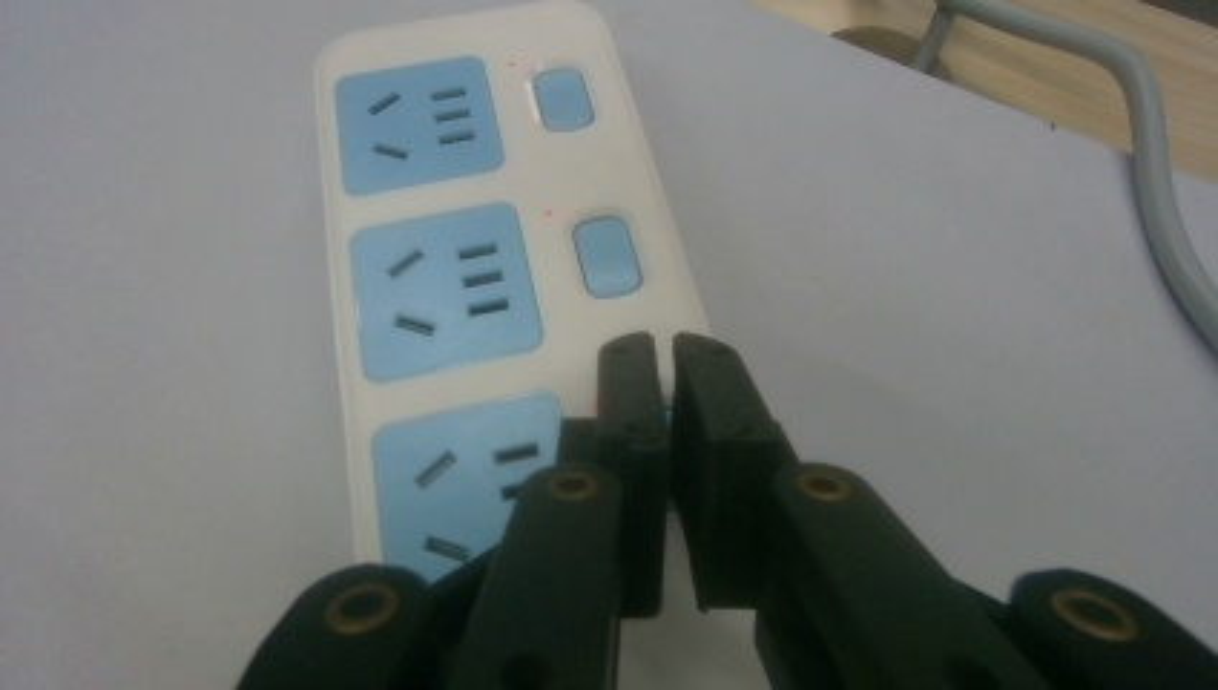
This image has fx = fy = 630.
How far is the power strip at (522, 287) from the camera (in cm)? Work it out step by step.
Physical span ≈ 6.9 cm
Opposite edges: (336, 305), (684, 272)
Span in the image = √((684 − 336)² + (305 − 272)²) = 350 px
Distance from the camera = focal length × physical span / span in the image = 630 × 6.9 / 350 = 12.4 cm
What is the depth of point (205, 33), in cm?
18.5
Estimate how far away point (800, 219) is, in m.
0.166
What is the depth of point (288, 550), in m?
0.132
